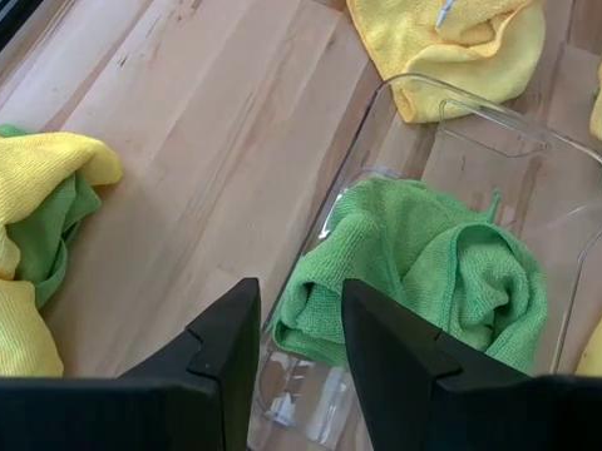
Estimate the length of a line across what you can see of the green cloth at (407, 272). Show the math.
True size ~ 15.8 cm
Edge pixels: (295, 269), (544, 277)
Size in the image = sqrt((544 - 295)**2 + (277 - 269)**2) = 249 px
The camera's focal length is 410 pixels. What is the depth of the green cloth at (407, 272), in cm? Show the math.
Distance = focal length * true size / size in the image = 410 * 15.8 / 249 = 26.0 cm
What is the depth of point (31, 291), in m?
0.268
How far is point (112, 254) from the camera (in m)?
0.328
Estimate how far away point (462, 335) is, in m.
0.247
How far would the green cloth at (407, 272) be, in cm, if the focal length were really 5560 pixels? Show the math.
Distance = focal length * true size / size in the image = 5560 * 15.8 / 249 = 352.8 cm
